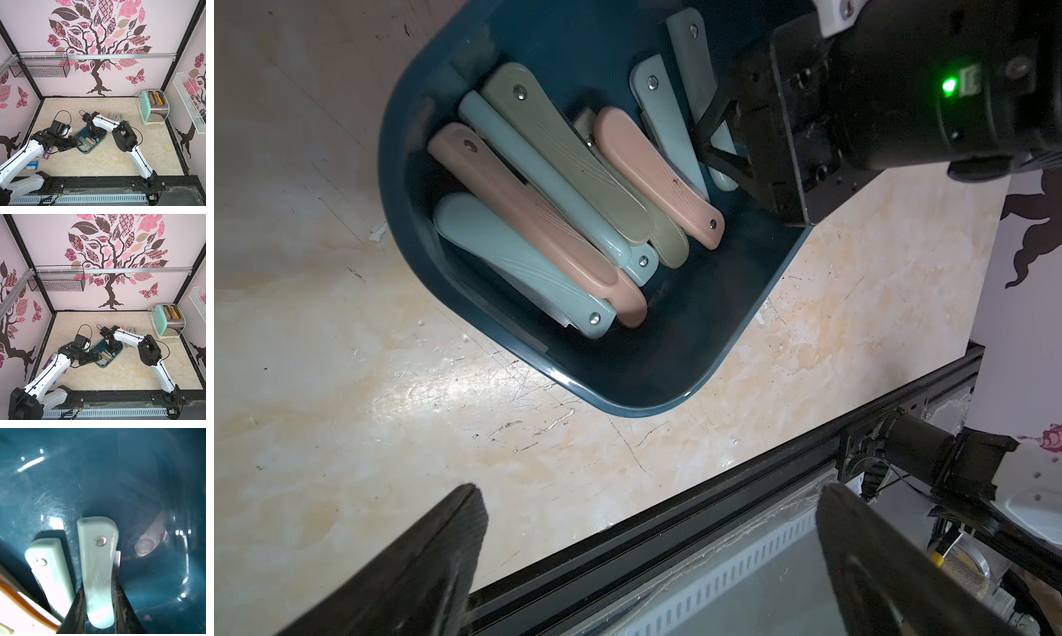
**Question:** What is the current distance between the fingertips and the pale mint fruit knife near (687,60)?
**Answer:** 0.201 m

